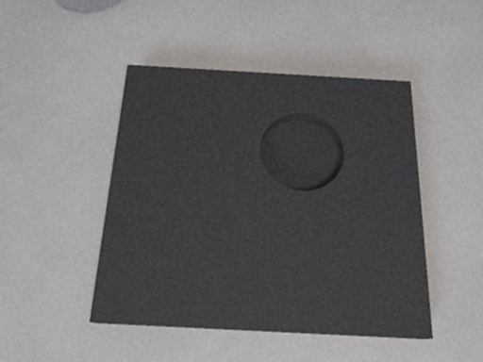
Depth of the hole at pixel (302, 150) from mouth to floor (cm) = 1.0
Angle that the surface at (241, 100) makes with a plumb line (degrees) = 90
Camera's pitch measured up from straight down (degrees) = 19
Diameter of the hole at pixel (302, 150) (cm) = 5.1
